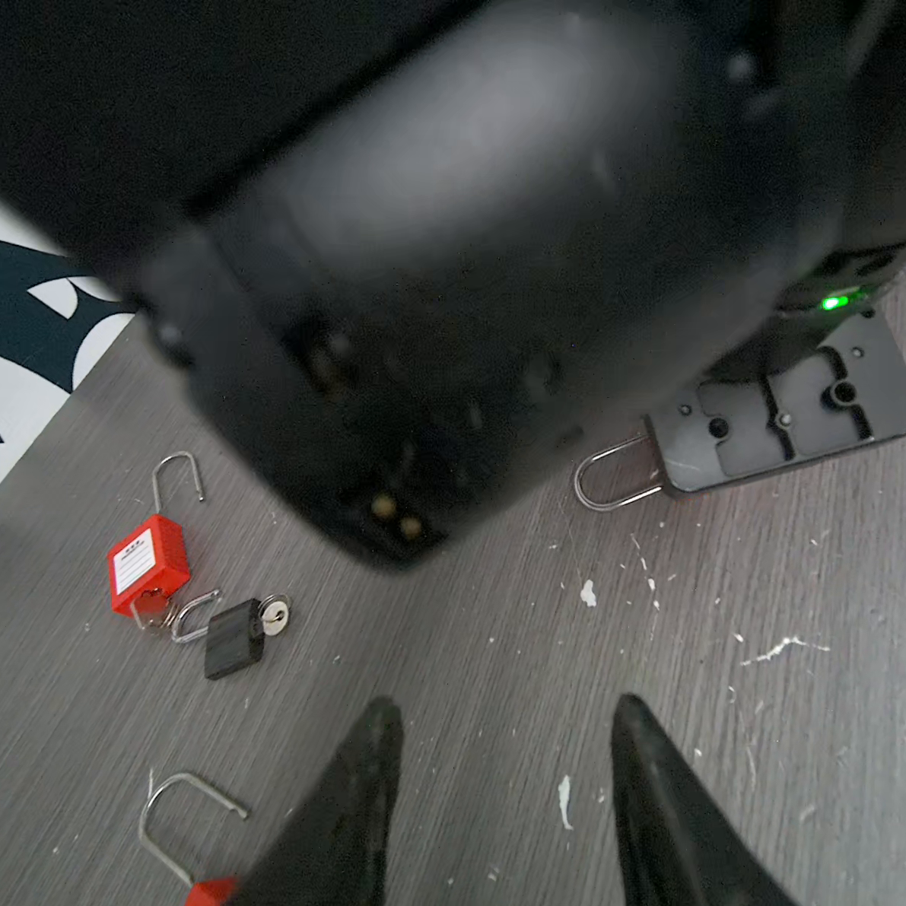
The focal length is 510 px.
Along the horizontal axis, is the end effector right of the long-shackled padlock located at (215, 793)?

yes

From the wrist camera's view, toward which side should the red padlock located at (149, 572) be moved to get in line with the gripper?

right

Would 0.3 m of travel straight ahead put the fingertips further forward than the red padlock located at (149, 572)?

yes

